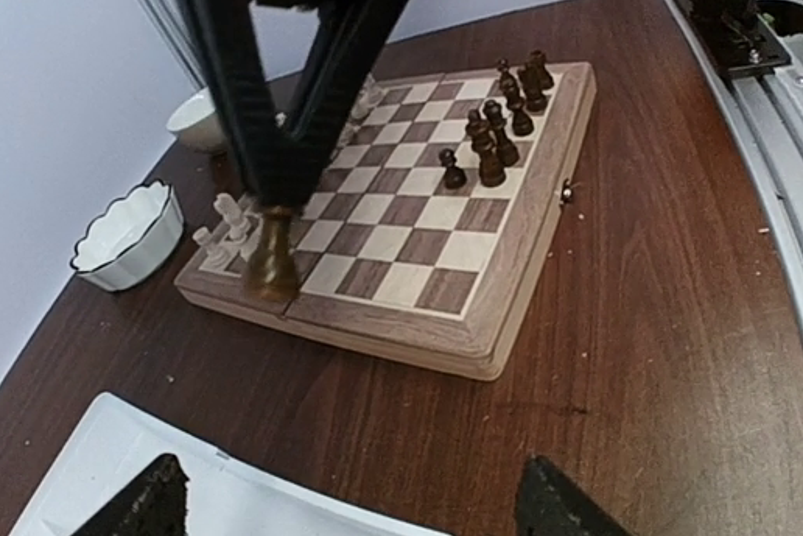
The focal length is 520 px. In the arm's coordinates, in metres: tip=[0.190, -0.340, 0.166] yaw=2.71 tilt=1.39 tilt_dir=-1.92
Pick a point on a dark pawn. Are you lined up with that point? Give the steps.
Dark pawn: pixel (455, 176)
Spot straight below the gripper: below the image
Offset right in the image ~ 0.024 m
Offset up in the image ~ 0.258 m
Image right, in the arm's axes = (cos(yaw), sin(yaw)) = (cos(2.71), sin(2.71)) = (-0.908, 0.418)
Image up, in the arm's axes = (-sin(yaw), cos(yaw)) = (-0.418, -0.908)
Move = offset right * image right + offset up * image up = 0.024 * (-0.908, 0.418) + 0.258 * (-0.418, -0.908) = (-0.130, -0.224) m
Goal = tip + move = (0.190, -0.340) + (-0.130, -0.224) = (0.060, -0.564) m
Distance to move = sqrt((-0.130)**2 + (-0.224)**2) = 0.259 m
Lined up (within 0.02 m)? 0.259 >= 0.02, so no
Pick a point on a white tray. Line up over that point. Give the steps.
White tray: pixel (255, 522)
Spot straight below the gripper: below the image
Offset right in the image ~ -0.129 m
Offset up in the image ~ 0.060 m
Image right, in the arm's axes = (cos(yaw), sin(yaw)) = (cos(2.71), sin(2.71)) = (-0.908, 0.418)
Image up, in the arm's axes = (-sin(yaw), cos(yaw)) = (-0.418, -0.908)
Move = offset right * image right + offset up * image up = -0.129 * (-0.908, 0.418) + 0.060 * (-0.418, -0.908) = (0.092, -0.108) m
Goal = tip + move = (0.190, -0.340) + (0.092, -0.108) = (0.282, -0.448) m
Distance to move = sqrt(0.092**2 + (-0.108)**2) = 0.142 m
Lined up before the move (within 0.02 m)? 0.142 >= 0.02, so no
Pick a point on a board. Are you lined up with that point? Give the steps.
Board: pixel (420, 270)
Spot straight below the gripper: below the image
Offset right in the image ~ -0.012 m
Offset up in the image ~ 0.191 m
Image right, in the arm's axes = (cos(yaw), sin(yaw)) = (cos(2.71), sin(2.71)) = (-0.908, 0.418)
Image up, in the arm's axes = (-sin(yaw), cos(yaw)) = (-0.418, -0.908)
Move = offset right * image right + offset up * image up = -0.012 * (-0.908, 0.418) + 0.191 * (-0.418, -0.908) = (-0.069, -0.178) m
Goal = tip + move = (0.190, -0.340) + (-0.069, -0.178) = (0.121, -0.518) m
Distance to move = sqrt((-0.069)**2 + (-0.178)**2) = 0.191 m
Lined up (within 0.02 m)? 0.191 >= 0.02, so no
